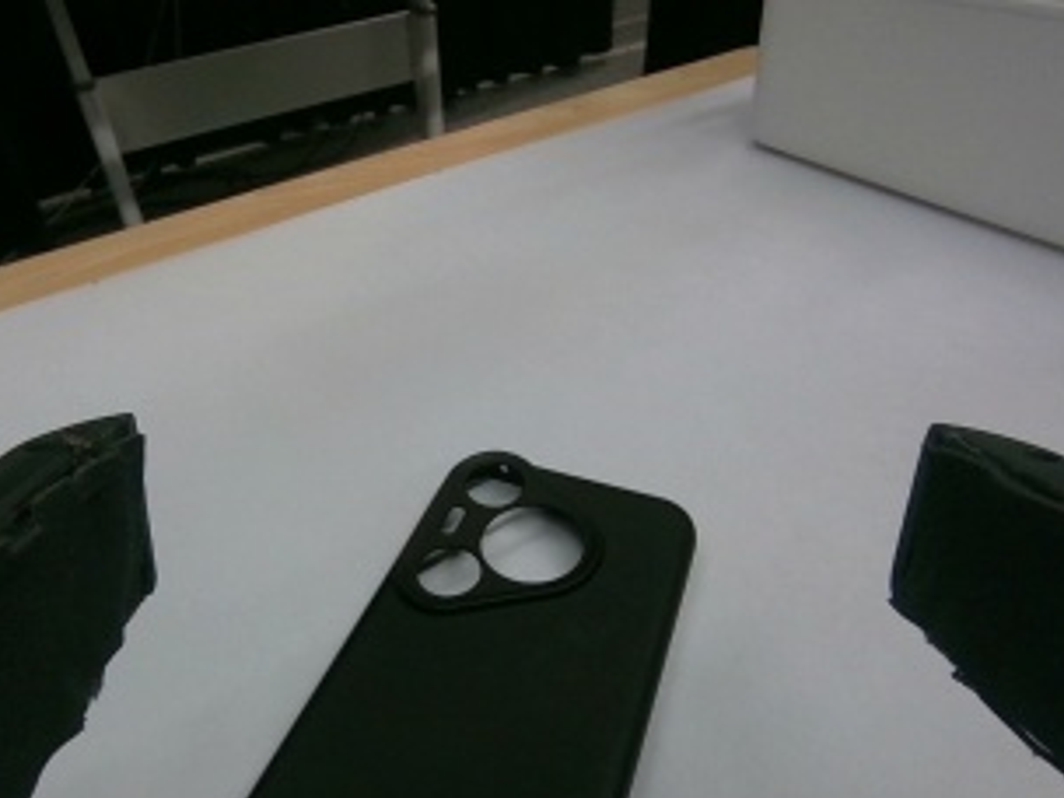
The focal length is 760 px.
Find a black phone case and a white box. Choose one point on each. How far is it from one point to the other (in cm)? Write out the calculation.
Black phone case: pixel (463, 736), depth ≈ 17.5 cm
White box: pixel (1006, 106), depth ≈ 32.8 cm
Gap in the image plane ≈ 31.7 cm
Depth gap = 32.8 - 17.5 = 15.3 cm
Total distance = sqrt(gap in the image plane^2 + depth gap^2) = sqrt(31.7^2 + 15.3^2) = 35.2 cm
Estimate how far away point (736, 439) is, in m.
0.260
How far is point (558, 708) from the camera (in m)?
0.179
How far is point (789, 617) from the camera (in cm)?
20.5
